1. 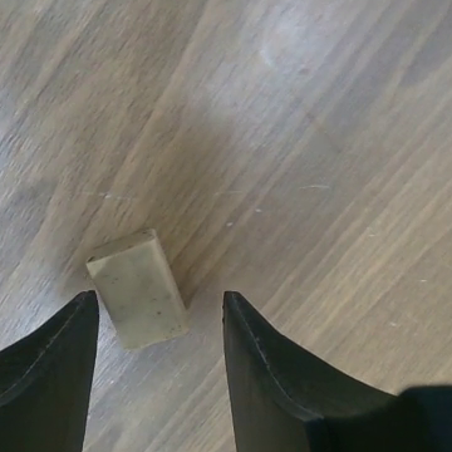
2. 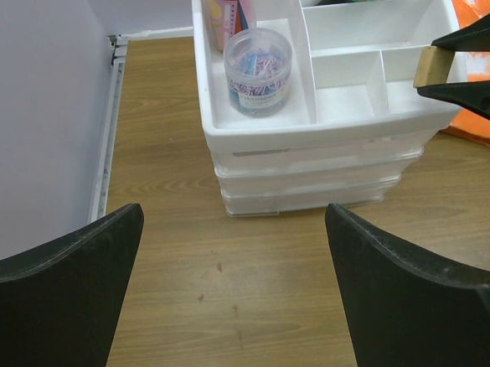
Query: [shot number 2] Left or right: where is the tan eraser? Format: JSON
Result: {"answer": "right"}
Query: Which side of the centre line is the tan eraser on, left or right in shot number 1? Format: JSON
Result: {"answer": "left"}
